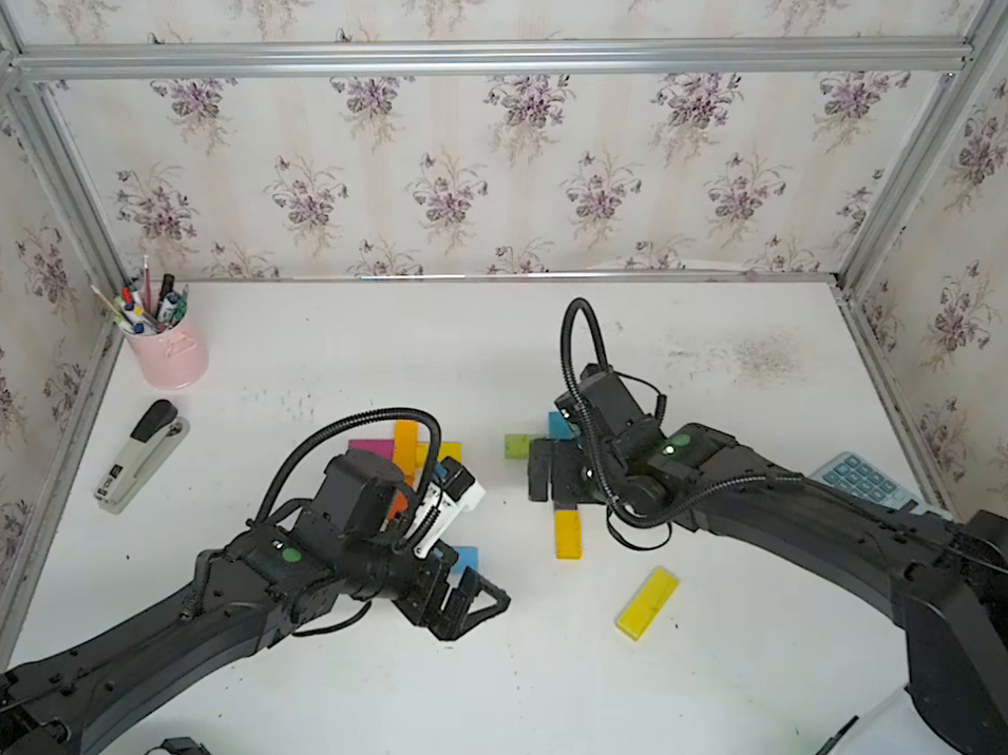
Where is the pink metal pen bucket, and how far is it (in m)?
(175, 359), 1.046 m
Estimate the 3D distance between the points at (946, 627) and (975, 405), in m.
0.725
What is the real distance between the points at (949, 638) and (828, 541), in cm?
9.1
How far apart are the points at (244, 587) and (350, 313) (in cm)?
71.9
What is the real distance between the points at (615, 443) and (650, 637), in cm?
32.8
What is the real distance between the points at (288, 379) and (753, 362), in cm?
68.2
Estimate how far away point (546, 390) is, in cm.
110.4
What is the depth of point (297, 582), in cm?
58.5
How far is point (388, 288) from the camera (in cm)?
126.9
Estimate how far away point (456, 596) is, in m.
0.697
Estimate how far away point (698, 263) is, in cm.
128.2
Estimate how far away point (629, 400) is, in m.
0.692
